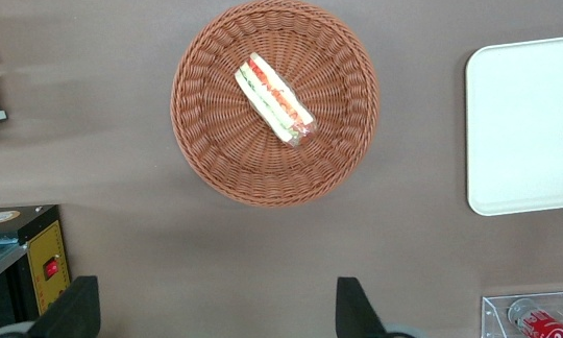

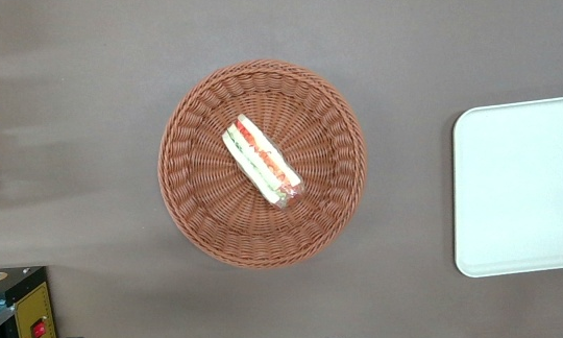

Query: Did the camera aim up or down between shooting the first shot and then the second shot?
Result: up
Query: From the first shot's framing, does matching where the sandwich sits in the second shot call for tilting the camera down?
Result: no
